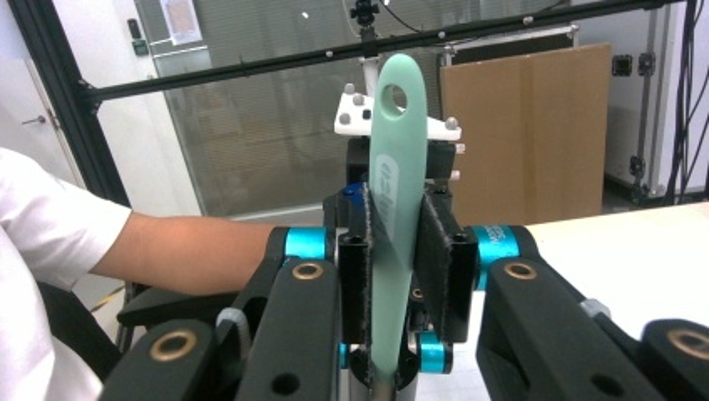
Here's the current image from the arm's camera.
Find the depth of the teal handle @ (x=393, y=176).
9.4 cm
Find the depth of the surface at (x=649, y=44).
182.5 cm
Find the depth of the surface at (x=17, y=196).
34.6 cm
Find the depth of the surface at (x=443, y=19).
224.4 cm
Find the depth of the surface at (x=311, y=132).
246.3 cm
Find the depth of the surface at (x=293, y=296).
6.0 cm
